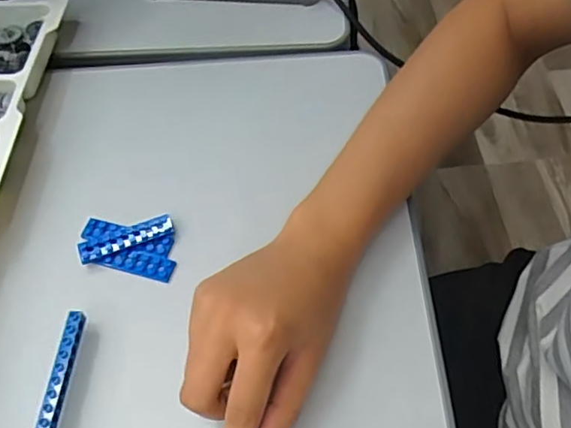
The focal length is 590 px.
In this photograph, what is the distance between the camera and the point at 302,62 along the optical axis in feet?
1.652

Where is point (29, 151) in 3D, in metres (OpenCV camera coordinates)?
(-0.196, -0.046, 0.452)

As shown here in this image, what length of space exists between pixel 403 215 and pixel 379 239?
0.023 meters

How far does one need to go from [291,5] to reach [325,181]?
23.3 centimetres

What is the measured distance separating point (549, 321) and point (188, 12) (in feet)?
1.332

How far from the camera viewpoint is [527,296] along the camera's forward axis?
47.1 centimetres

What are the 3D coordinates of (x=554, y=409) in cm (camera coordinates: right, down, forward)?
(18.8, 13.8, 40.3)

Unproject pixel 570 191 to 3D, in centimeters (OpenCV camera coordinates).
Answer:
(56.0, -3.8, 115.8)

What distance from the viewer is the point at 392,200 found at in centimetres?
38.9

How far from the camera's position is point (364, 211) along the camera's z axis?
37.5 centimetres

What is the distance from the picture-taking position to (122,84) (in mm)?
498

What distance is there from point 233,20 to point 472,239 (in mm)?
775

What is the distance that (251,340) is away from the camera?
288mm

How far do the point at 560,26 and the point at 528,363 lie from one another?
0.782 ft

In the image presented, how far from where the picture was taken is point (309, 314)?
1.039ft

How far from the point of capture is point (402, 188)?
39.2cm

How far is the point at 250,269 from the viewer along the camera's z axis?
1.060 ft
